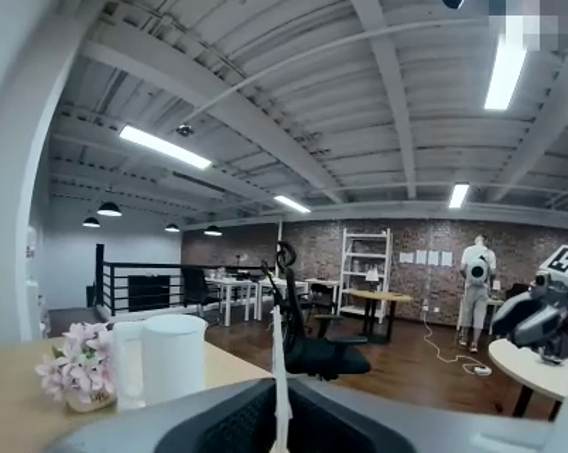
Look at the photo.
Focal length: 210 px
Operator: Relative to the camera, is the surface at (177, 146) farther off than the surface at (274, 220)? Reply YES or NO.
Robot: NO.
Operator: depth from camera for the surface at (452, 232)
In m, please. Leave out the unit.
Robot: 3.56
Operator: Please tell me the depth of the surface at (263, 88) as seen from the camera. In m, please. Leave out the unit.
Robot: 2.09
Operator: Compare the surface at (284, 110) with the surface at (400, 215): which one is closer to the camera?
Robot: surface at (284, 110)
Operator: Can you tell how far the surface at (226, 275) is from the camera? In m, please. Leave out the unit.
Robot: 3.45
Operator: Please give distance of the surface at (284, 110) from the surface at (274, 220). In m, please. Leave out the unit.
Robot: 3.24
